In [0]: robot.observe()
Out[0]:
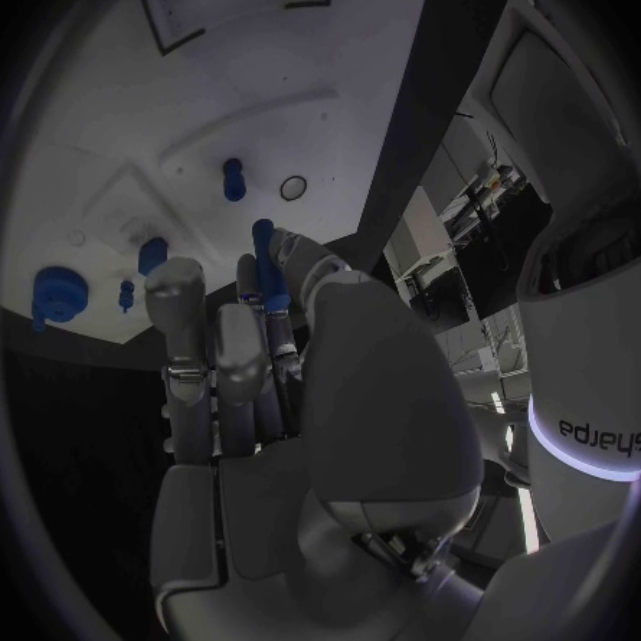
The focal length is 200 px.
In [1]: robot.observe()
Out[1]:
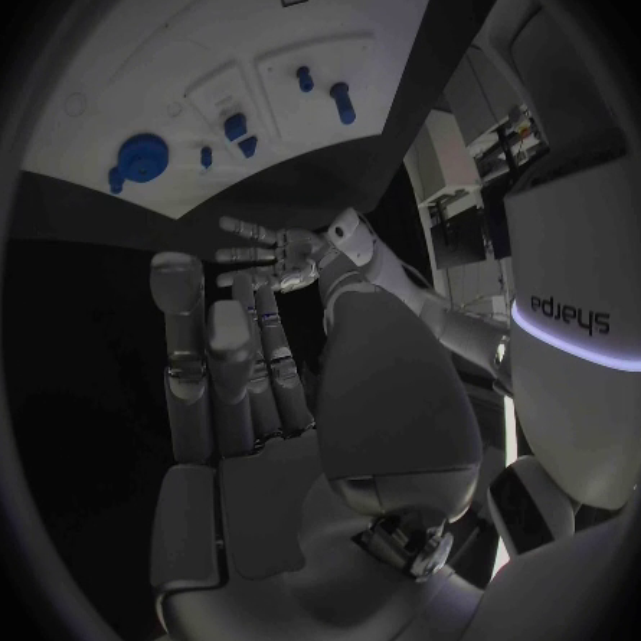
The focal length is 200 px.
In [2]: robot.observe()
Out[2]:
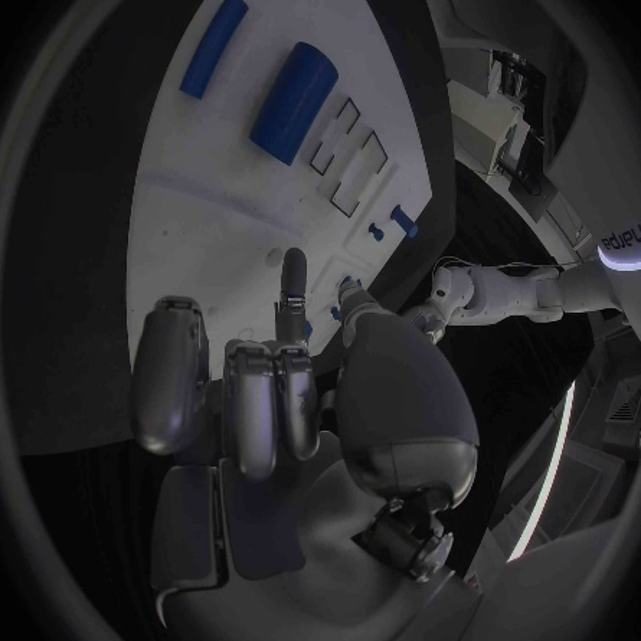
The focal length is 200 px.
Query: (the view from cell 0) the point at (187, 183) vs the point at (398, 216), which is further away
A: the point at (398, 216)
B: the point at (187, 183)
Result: A
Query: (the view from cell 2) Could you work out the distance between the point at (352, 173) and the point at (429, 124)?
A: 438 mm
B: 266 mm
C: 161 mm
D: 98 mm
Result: C
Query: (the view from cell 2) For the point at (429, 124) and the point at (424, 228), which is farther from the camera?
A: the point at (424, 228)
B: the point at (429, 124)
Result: A
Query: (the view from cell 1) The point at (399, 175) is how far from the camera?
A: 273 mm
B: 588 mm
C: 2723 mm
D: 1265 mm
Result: D
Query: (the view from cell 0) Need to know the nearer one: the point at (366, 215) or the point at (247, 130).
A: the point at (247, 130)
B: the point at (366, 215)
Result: A
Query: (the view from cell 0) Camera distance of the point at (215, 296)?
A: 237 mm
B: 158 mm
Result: A
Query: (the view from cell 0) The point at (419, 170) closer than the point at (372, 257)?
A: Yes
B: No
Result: A
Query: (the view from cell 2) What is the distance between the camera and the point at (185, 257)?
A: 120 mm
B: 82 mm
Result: A
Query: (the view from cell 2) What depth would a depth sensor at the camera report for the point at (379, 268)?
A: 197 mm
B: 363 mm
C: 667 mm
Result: B
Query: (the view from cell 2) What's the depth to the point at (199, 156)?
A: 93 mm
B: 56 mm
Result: A
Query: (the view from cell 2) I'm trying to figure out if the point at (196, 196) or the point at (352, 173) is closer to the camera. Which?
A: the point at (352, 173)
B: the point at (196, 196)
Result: B
